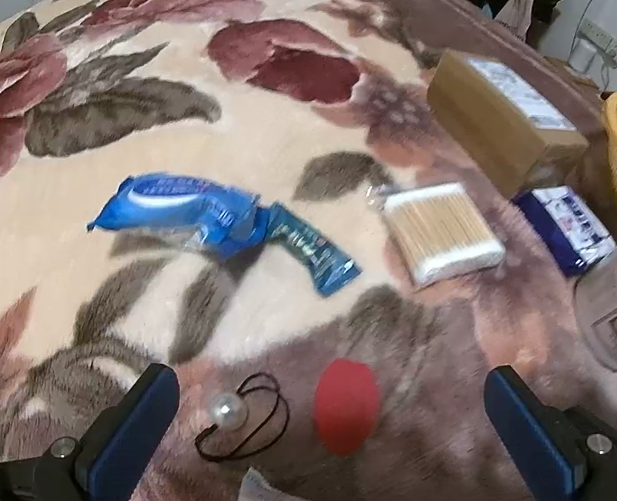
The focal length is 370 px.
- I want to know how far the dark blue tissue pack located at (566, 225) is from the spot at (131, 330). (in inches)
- The real-world distance between the dark blue tissue pack located at (566, 225) and the spot at (131, 330) is approximately 14.3 inches.
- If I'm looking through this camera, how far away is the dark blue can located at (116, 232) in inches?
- I don't see any dark blue can in this image.
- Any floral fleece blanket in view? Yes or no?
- Yes.
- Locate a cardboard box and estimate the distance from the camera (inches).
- (504, 118), 11.6 inches
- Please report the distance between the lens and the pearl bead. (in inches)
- Relative to the camera, the pearl bead sits at a depth of 7.6 inches.
